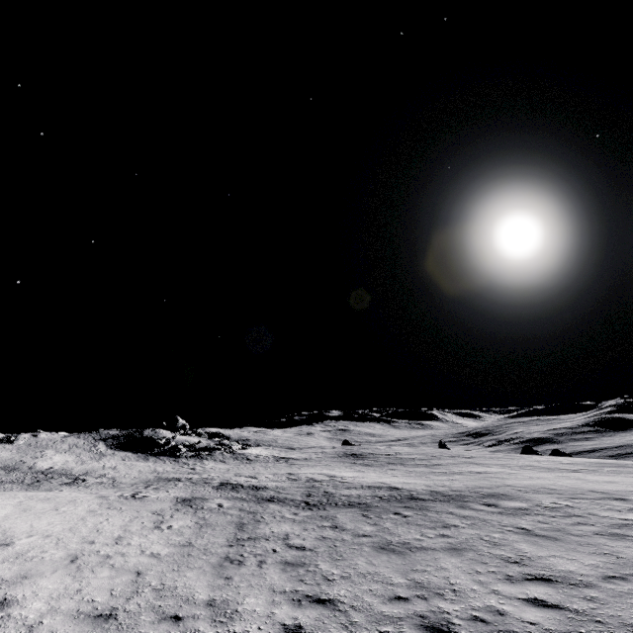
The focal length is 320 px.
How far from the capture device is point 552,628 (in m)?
4.63

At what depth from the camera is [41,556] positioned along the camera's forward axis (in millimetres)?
8289

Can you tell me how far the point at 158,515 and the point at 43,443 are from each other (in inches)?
1371

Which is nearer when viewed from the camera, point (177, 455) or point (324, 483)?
point (324, 483)

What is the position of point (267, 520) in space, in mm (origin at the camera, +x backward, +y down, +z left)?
(-12148, 7840, 1879)

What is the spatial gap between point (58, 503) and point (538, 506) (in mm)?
19597

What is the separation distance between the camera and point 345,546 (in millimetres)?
8922

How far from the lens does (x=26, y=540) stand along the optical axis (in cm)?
926

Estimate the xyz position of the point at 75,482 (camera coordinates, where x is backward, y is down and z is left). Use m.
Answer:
(-23.36, 12.23, 17.78)

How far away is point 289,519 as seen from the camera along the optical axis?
40.0 ft

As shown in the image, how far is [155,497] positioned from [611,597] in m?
17.9

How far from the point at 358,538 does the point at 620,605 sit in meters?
6.07

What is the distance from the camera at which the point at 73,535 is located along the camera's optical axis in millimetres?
9945

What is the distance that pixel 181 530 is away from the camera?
1122 cm

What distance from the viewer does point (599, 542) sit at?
25.6ft

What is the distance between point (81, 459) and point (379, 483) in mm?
32149

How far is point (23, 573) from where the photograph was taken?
24.1 ft

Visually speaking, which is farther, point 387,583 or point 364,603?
point 387,583

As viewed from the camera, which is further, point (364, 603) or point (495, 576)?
point (495, 576)

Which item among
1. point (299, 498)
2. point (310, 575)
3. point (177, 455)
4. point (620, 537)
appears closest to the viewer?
point (310, 575)

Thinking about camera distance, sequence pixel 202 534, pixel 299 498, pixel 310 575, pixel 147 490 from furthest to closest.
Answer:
pixel 147 490, pixel 299 498, pixel 202 534, pixel 310 575

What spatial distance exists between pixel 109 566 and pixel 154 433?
1704 inches

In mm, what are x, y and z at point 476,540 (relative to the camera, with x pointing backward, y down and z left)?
(-8625, 6105, -4353)
